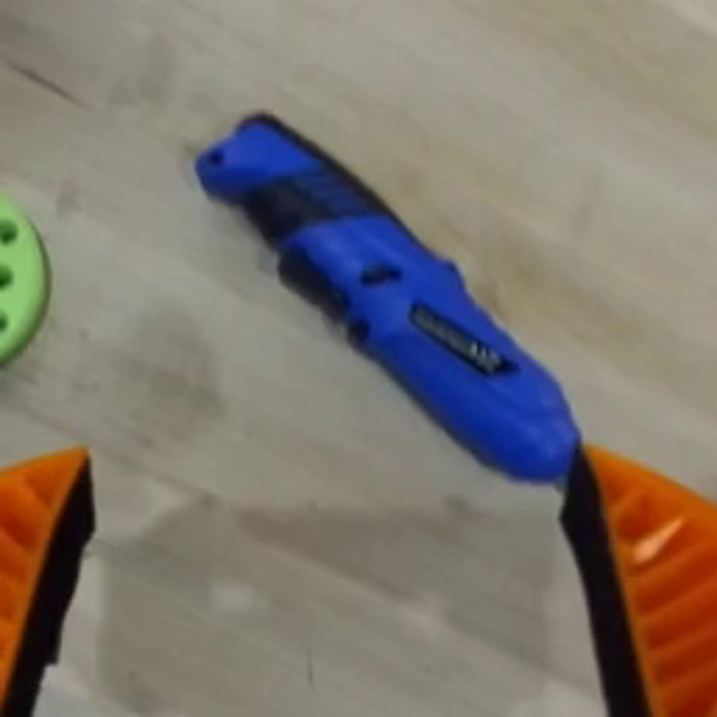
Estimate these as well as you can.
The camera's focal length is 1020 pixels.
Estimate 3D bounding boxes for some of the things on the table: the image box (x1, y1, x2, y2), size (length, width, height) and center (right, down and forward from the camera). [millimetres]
- blue utility knife: [195, 114, 580, 483], [194, 49, 44], [14, -22, 439] mm

